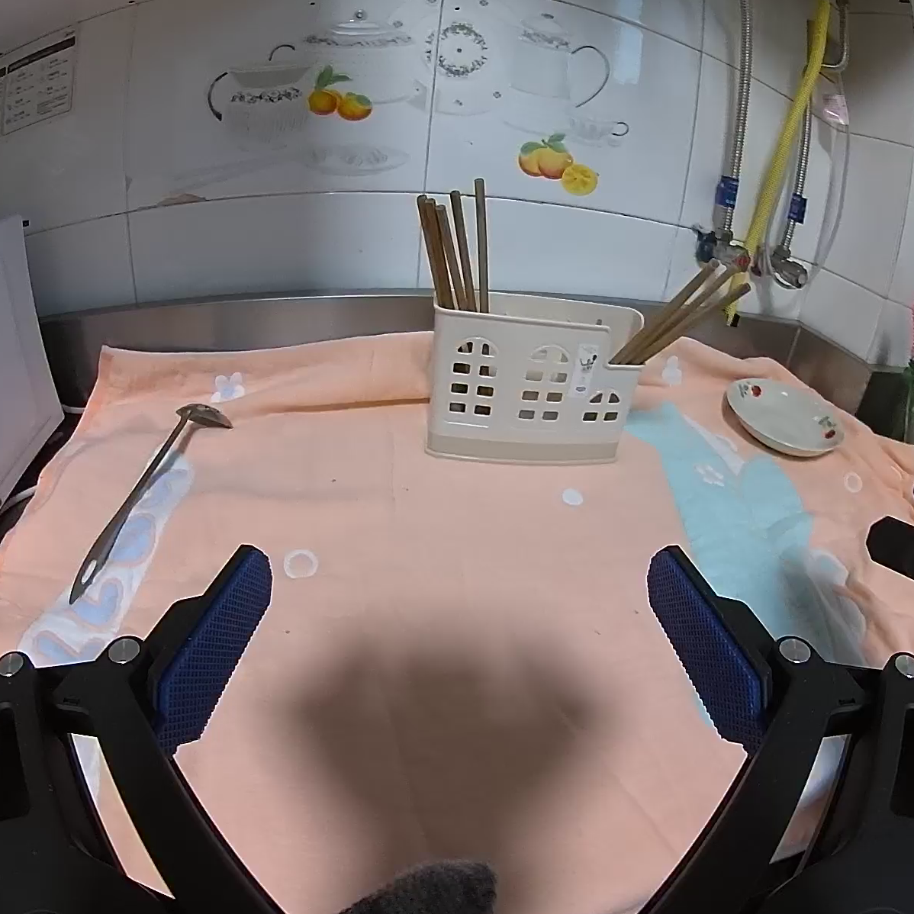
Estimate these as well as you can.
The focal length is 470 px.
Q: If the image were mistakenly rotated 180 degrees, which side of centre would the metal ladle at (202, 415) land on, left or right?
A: Right.
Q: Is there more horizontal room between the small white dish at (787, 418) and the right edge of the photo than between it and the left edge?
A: No.
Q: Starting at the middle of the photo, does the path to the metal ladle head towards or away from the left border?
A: Towards.
